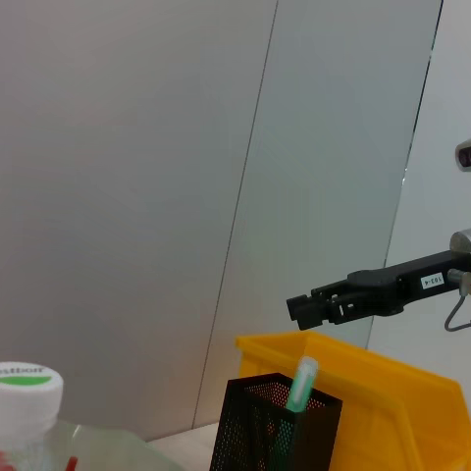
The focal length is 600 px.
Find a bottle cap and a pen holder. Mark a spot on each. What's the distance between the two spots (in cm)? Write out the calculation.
Bottle cap: at (15, 397), depth: about 20.8 cm
Pen holder: at (261, 436), depth: about 46.0 cm
Difference in the image plane: about 13.0 cm
Depth difference = 46.0 - 20.8 = 25.2 cm
Total distance = sqrt(difference in the image plane^2 + depth difference^2) = sqrt(13.0^2 + 25.2^2) = 28.4 cm
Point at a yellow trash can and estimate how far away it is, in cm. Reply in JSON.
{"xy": [405, 419], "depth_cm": 49.2}
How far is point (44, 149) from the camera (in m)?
0.455
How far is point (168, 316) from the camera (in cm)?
59.6
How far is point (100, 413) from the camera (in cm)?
55.0
